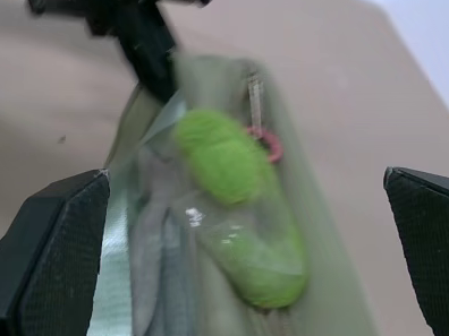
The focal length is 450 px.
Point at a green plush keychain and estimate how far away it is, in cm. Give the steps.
Location: (257, 247)
Edges: (204, 110), (277, 308)
Apparent size = √((277 - 204)² + (308 - 110)²) = 211 px
Real size ≈ 9.4 cm
Depth = focal length · real size / apparent size = 450 · 9.4 / 211 = 20.0 cm
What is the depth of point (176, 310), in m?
0.198
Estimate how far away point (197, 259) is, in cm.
19.3
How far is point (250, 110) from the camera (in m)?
0.234
